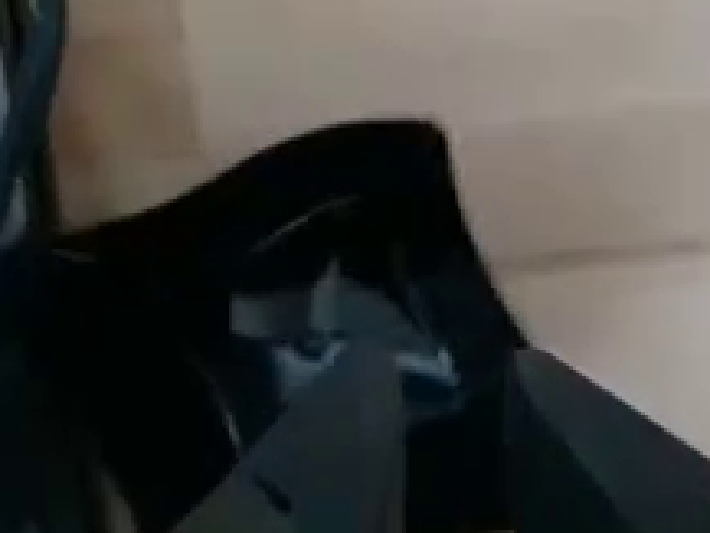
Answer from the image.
The distance from the camera to the spot at pixel (616, 302) is 0.234 m.
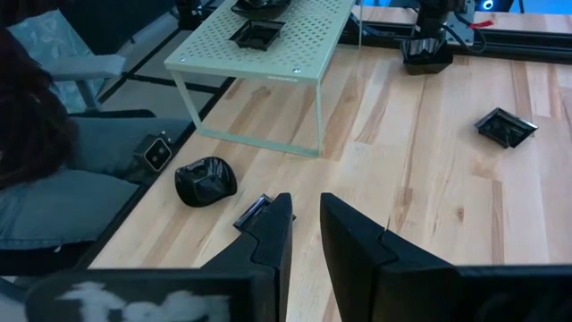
The distance from the camera to the spot at pixel (488, 109) is 0.478 m.
